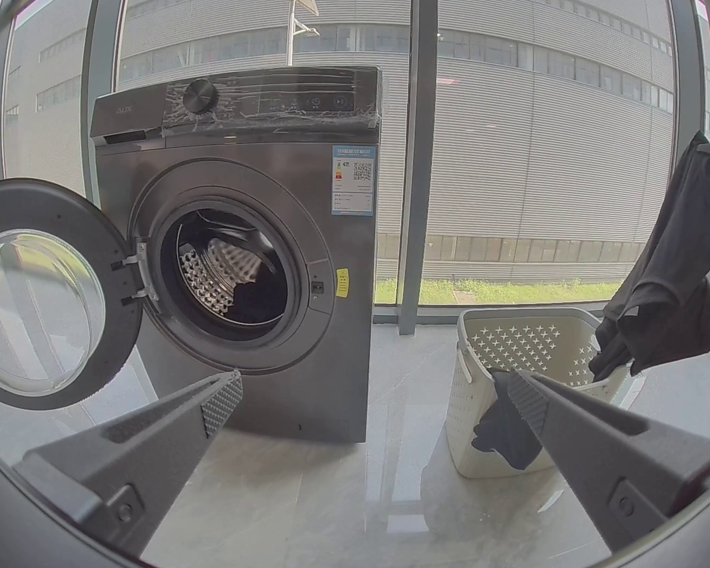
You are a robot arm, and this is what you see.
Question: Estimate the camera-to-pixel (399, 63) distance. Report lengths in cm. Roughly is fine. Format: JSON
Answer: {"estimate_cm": 82}

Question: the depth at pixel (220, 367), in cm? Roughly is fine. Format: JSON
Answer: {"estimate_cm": 61}

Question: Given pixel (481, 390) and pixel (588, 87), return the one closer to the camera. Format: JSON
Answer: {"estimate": "pixel (481, 390)"}

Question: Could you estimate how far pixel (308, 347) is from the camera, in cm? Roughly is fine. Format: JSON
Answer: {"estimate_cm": 57}

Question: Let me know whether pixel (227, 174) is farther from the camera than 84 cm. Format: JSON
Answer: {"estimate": false}

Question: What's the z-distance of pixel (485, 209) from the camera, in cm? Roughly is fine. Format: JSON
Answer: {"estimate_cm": 105}

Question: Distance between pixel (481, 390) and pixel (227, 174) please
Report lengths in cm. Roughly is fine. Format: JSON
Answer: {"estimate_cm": 59}

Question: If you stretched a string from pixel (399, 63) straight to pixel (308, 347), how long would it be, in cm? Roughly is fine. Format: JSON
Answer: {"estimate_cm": 99}

